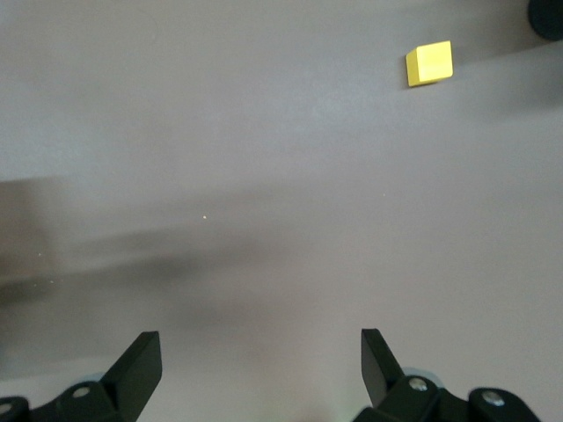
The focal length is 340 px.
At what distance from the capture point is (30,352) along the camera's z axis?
2.120 ft

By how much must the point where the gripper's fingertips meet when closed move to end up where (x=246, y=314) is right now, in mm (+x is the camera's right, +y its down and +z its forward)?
(-57, 127, 459)

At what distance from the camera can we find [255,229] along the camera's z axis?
59.4 cm

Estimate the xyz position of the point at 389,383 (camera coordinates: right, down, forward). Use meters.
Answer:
(0.036, 0.059, 0.116)

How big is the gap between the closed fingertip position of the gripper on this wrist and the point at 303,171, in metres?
0.43

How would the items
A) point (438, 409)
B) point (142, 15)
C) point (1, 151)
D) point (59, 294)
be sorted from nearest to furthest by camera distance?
point (438, 409), point (142, 15), point (1, 151), point (59, 294)

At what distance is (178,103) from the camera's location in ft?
1.83

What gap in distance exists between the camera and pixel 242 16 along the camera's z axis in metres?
0.53

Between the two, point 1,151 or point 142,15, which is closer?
point 142,15

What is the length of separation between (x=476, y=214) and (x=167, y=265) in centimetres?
54.8

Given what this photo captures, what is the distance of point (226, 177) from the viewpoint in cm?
57.8

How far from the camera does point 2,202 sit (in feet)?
1.95

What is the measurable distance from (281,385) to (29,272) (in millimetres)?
514

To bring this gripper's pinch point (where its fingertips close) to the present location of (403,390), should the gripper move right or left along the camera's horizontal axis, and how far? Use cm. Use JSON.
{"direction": "right", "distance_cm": 4.8}

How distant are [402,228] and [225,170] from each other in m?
0.32

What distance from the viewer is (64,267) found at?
0.61m

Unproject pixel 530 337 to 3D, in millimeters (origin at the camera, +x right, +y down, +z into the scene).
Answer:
(453, 230, 620)

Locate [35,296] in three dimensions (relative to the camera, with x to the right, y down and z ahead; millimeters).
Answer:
(-460, 157, 625)

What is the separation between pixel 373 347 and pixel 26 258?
2.284ft

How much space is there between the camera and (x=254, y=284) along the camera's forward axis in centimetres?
61.2

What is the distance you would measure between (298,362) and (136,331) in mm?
309

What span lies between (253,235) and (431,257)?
0.32 m

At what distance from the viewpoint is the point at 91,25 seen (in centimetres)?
53.8

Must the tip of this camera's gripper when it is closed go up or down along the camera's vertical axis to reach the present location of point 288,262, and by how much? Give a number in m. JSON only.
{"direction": "down", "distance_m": 0.029}

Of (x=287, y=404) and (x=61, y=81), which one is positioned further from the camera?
(x=287, y=404)

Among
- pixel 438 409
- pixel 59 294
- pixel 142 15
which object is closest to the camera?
pixel 438 409
